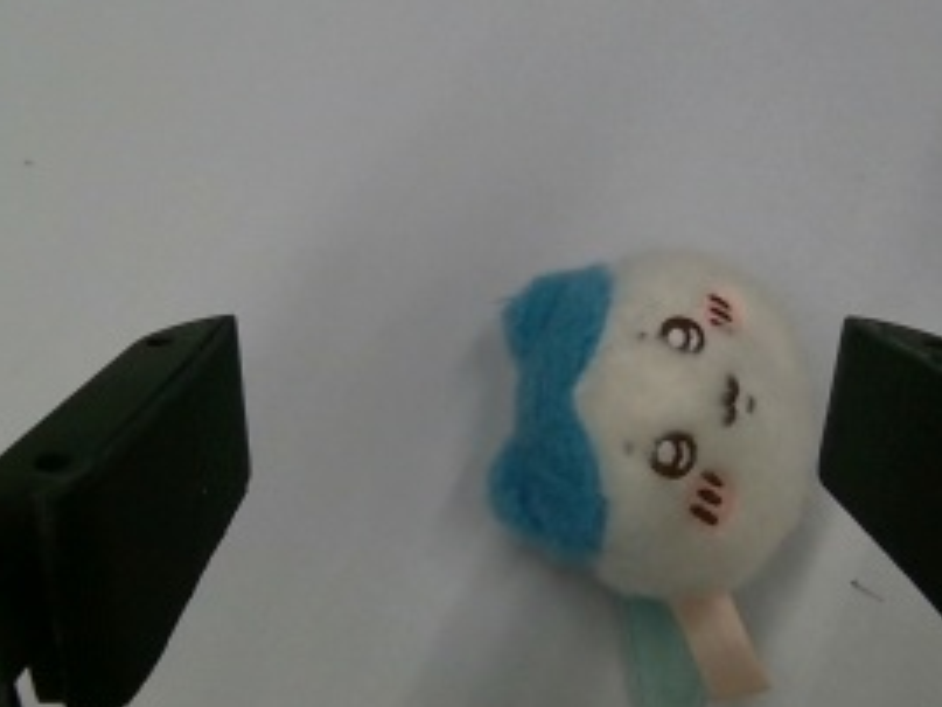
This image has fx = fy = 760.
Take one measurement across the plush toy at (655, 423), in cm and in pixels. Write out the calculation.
Actual size ≈ 8.1 cm
Endpoints: (631, 699), (670, 253)
Size in pixels = √((670 − 631)² + (699 − 253)²) = 448 px
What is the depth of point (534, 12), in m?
0.192
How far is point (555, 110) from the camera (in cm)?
18.2
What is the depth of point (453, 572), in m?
0.147
